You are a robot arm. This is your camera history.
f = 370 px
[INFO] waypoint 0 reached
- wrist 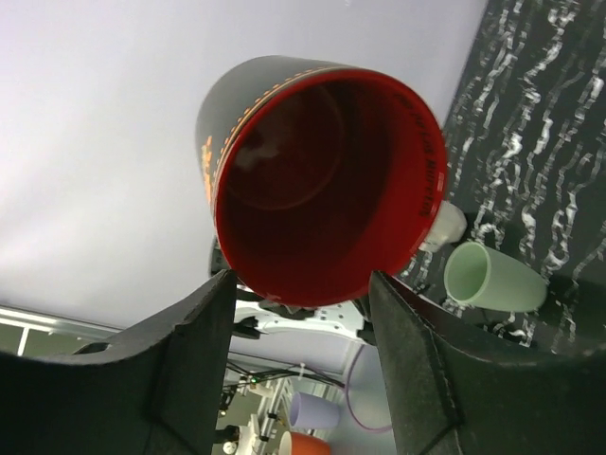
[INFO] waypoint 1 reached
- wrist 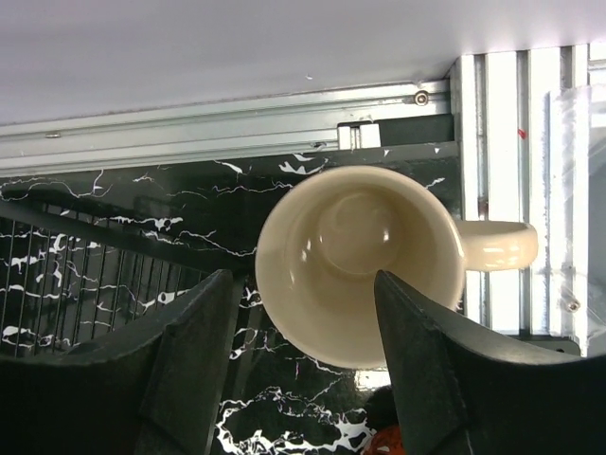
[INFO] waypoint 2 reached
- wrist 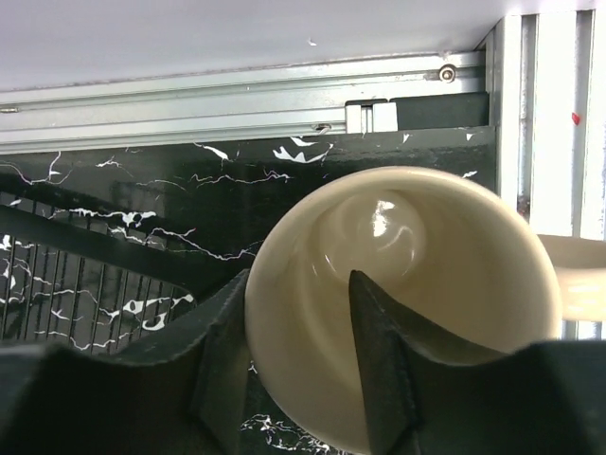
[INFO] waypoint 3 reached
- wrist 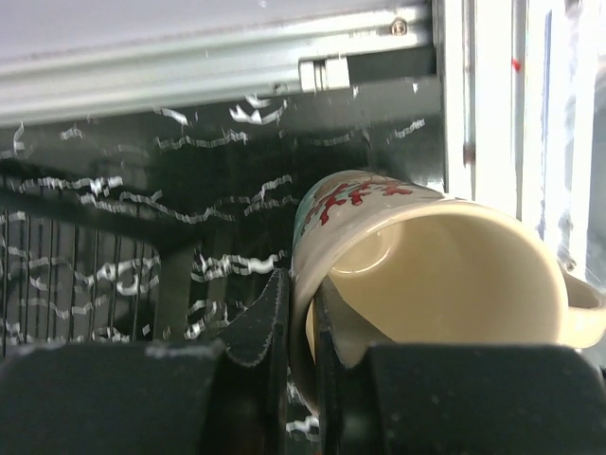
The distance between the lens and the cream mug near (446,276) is 187 mm.
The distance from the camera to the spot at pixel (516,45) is 230 mm.
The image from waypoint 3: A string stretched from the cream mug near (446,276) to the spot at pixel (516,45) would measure 158 mm.
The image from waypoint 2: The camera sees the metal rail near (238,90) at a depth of 286 mm.
